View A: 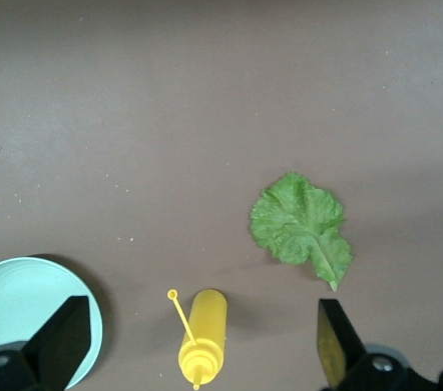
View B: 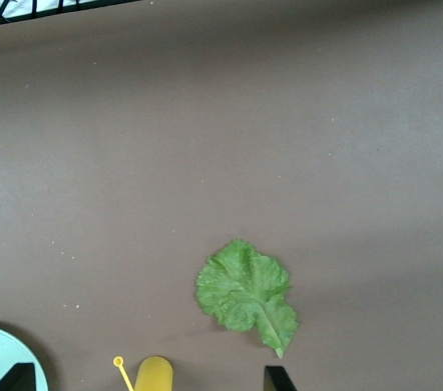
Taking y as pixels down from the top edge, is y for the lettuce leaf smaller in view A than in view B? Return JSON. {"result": "yes"}
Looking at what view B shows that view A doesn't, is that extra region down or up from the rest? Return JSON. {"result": "up"}
